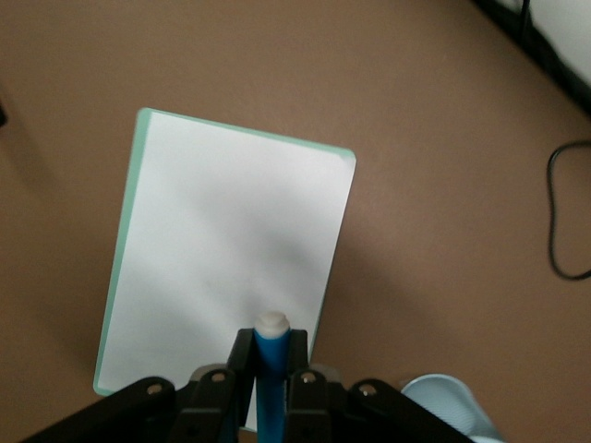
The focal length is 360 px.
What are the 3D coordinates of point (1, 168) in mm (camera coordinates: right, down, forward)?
(-310, -57, 370)

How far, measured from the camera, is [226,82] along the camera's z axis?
351 mm

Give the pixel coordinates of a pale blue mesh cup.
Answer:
(448,406)

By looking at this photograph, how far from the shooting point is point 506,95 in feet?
1.109

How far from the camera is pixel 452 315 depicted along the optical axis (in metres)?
0.357

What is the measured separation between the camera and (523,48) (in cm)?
33.4

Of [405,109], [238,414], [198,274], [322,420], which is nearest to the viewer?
[322,420]

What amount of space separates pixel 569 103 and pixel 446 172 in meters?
0.130

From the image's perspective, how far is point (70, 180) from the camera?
0.367 meters

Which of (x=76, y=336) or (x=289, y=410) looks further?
(x=76, y=336)

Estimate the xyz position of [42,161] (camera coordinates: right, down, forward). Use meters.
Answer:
(-0.265, -0.063, 0.367)

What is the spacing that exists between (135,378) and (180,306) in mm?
95

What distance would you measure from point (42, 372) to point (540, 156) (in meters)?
0.561

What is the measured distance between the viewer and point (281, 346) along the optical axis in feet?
0.479

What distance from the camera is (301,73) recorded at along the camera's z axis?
346 millimetres

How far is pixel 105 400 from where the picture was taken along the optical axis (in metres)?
0.105

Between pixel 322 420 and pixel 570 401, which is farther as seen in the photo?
pixel 570 401

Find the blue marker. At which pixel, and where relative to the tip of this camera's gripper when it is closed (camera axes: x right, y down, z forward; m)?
(270, 374), offset (-0.001, 0.003, -0.016)

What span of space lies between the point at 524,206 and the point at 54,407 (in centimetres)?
53.5
